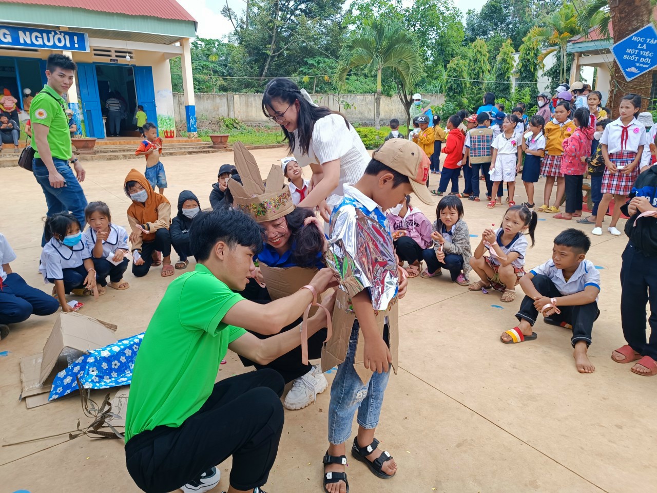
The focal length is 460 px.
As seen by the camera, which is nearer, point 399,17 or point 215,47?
point 399,17

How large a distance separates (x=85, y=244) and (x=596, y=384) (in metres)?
4.06

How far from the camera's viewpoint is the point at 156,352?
1.70 m

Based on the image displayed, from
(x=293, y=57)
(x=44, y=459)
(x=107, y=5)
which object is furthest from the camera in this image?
(x=293, y=57)

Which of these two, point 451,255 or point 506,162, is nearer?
point 451,255

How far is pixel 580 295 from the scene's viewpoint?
3.15 meters

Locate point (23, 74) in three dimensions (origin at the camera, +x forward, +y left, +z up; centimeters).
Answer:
(1562, 1026, 578)

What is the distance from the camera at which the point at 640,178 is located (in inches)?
115

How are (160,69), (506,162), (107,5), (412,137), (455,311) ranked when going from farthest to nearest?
(160,69) → (107,5) → (412,137) → (506,162) → (455,311)

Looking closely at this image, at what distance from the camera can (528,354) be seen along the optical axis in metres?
3.17

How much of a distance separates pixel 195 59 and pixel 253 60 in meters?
3.15

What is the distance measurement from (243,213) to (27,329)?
2762mm

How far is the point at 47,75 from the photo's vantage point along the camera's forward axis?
4176 millimetres

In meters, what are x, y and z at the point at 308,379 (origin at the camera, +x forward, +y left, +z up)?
(2.73, 0.12, -0.78)

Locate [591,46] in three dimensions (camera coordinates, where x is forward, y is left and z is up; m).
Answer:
(14.08, -7.96, 6.06)

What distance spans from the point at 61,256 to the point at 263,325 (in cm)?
301

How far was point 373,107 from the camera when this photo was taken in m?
23.2

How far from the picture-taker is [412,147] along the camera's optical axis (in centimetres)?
177

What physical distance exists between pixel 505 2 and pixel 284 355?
34214 mm

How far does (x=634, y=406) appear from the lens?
261cm

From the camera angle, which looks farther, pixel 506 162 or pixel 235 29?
pixel 235 29

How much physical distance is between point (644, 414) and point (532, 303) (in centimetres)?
102

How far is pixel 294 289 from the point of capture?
2.75 meters
